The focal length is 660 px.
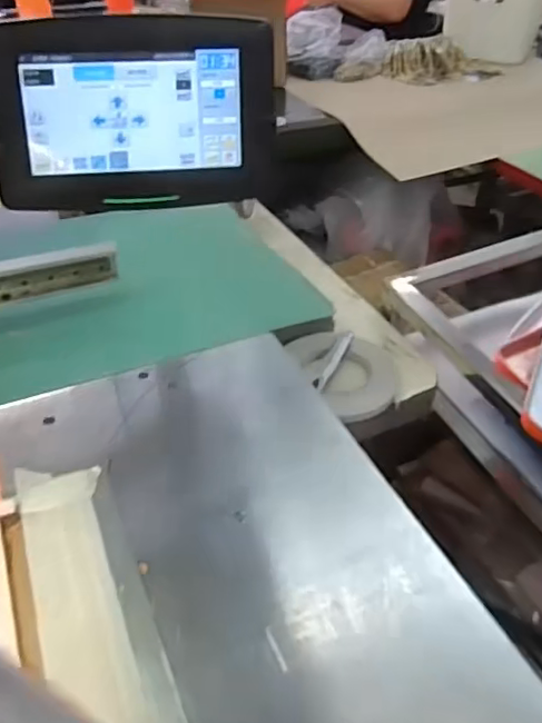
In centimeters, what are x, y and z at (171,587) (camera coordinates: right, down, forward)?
(-6.1, 13.4, 43.4)

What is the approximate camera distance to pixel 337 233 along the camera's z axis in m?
1.289

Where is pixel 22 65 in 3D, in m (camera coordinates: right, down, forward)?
(-0.171, -0.204, 0.422)

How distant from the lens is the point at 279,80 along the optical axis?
1.409 m

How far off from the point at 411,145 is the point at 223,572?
126.9 cm

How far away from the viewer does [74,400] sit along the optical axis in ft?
1.833

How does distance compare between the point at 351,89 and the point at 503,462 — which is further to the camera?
the point at 351,89

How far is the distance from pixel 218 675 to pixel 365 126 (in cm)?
131.7

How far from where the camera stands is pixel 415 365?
757 mm

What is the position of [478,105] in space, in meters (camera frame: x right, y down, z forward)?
(0.488, -0.603, 1.468)

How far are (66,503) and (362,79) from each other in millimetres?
1313

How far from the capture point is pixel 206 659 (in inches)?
15.86

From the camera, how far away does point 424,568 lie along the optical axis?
1.478 feet

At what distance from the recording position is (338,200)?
130.7 centimetres

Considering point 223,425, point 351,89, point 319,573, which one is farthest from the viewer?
point 351,89

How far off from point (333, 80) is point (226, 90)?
1.112 meters

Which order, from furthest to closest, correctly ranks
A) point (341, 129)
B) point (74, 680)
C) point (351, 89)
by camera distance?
point (351, 89)
point (341, 129)
point (74, 680)

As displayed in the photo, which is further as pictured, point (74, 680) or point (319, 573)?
point (319, 573)

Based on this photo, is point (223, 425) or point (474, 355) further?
point (474, 355)

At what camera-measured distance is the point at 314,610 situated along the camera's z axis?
427 mm

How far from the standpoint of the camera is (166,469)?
1.640 ft

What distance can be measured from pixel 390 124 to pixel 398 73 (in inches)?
6.09

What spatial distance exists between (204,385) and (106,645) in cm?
20.9
